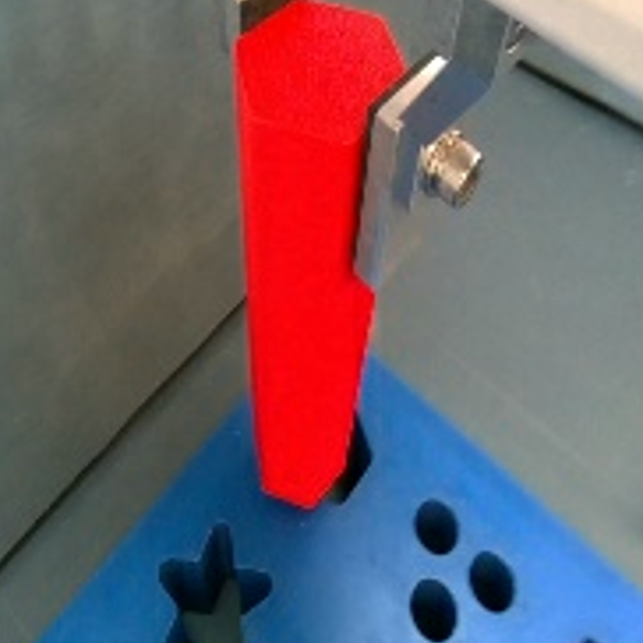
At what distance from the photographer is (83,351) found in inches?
11.32

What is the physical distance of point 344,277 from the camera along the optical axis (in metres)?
0.148

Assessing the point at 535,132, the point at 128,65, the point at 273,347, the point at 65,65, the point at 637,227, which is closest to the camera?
the point at 273,347

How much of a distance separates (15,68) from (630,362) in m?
0.373

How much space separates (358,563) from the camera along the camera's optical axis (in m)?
0.230

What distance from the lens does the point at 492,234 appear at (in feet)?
1.312

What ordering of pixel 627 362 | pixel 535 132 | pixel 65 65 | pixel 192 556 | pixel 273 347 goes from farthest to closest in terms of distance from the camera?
pixel 535 132 > pixel 627 362 > pixel 65 65 > pixel 192 556 > pixel 273 347

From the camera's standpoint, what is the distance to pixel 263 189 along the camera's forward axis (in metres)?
0.135

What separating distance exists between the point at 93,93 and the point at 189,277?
9.3 centimetres

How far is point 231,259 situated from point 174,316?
0.155 ft

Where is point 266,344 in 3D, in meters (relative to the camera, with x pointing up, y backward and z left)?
(-0.005, -0.169, 0.017)

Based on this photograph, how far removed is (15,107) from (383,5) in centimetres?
27.7

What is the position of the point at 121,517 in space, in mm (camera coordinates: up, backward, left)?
(-77, -284, 105)

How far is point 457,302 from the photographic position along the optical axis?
0.368m

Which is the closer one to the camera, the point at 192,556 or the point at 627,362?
the point at 192,556

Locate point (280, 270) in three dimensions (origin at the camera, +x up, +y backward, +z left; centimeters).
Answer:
(1.0, -14.9, 1.1)

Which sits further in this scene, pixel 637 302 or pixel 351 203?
pixel 637 302

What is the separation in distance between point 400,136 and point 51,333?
0.747 ft

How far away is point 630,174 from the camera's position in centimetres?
43.9

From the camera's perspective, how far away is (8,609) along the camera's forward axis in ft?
0.847

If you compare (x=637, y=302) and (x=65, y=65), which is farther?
(x=637, y=302)

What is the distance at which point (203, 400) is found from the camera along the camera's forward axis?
0.321 metres

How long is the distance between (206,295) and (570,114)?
0.335 metres
